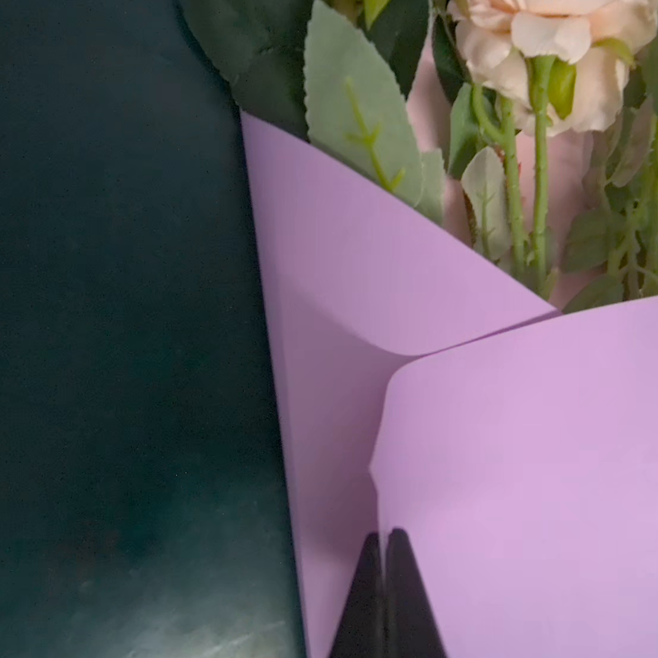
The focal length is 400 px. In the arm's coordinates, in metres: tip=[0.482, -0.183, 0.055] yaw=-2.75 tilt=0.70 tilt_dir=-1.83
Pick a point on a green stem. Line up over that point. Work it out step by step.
Green stem: at (506, 103)
Spot straight below the gripper: (338, 522)
Offset right in the picture ≈ 0.060 m
Offset up in the picture ≈ 0.132 m
Picture right, in the arm's axes = (cos(yaw), sin(yaw)) = (cos(-2.75), sin(-2.75)) = (-0.924, -0.382)
Picture up, in the arm's axes = (-sin(yaw), cos(yaw)) = (0.382, -0.924)
Move = offset right × picture right + offset up × picture up = 0.060 × (-0.924, -0.382) + 0.132 × (0.382, -0.924) = (-0.005, -0.145) m
Target = tip + move = (0.482, -0.183) + (-0.005, -0.145) = (0.477, -0.328) m
Length of the move = √((-0.005)² + (-0.145)²) = 0.145 m
Already lined up (within 0.02 m)? 0.145 ≥ 0.02, so no
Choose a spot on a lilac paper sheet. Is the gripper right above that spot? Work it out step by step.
Lilac paper sheet: at (609, 454)
Spot straight below the gripper: (338, 522)
Offset right in the picture ≈ 0.079 m
Offset up in the picture ≈ 0.017 m
Picture right, in the arm's axes = (cos(yaw), sin(yaw)) = (cos(-2.75), sin(-2.75)) = (-0.924, -0.382)
Picture up, in the arm's axes = (-sin(yaw), cos(yaw)) = (0.382, -0.924)
Move = offset right × picture right + offset up × picture up = 0.079 × (-0.924, -0.382) + 0.017 × (0.382, -0.924) = (-0.067, -0.046) m
Target = tip + move = (0.482, -0.183) + (-0.067, -0.046) = (0.415, -0.229) m
Length of the move = √((-0.067)² + (-0.046)²) = 0.081 m
Lined up (within 0.02 m)? 0.081 ≥ 0.02, so no
